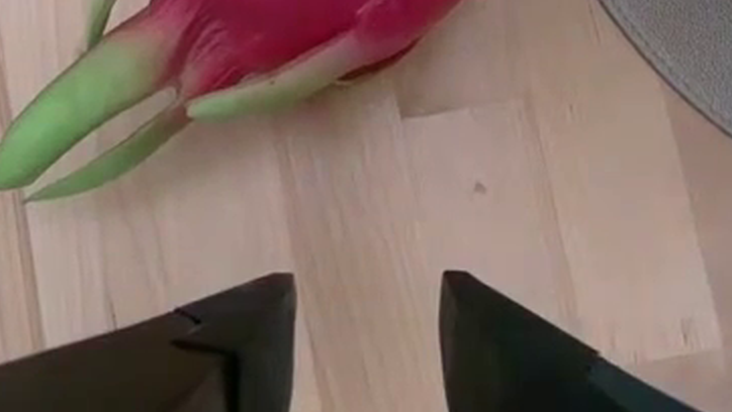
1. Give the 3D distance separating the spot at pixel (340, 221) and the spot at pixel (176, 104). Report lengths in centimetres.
7.7 cm
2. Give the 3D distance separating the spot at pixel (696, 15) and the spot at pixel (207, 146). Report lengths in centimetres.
18.1 cm
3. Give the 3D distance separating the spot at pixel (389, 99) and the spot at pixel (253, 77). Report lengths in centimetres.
7.8 cm
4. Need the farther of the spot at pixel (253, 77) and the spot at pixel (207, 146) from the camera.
the spot at pixel (207, 146)
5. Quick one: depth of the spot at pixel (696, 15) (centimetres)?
24.5 cm
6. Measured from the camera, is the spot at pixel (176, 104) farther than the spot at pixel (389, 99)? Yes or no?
no
